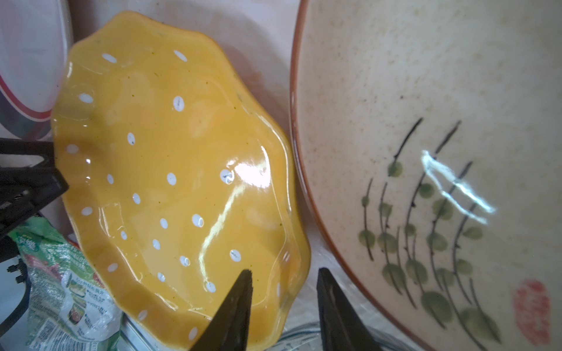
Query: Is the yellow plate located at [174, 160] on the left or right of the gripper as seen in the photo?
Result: Left.
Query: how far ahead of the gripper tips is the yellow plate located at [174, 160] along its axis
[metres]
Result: ~0.050 metres.
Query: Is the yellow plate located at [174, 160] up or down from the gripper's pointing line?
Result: Up.
